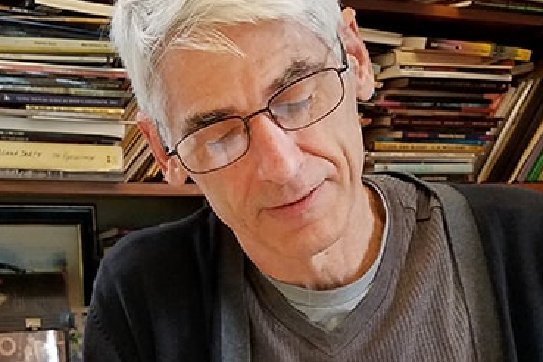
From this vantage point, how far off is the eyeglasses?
Roughly 113.1cm
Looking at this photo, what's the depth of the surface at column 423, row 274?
Roughly 118.7cm
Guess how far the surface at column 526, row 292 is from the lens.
Roughly 116.1cm
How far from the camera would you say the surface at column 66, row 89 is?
Roughly 156.9cm
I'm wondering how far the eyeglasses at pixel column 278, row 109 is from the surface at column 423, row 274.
Roughly 18.0cm
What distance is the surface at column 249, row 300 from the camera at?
Roughly 121.2cm
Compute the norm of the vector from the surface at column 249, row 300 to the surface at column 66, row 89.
Roughly 46.2cm
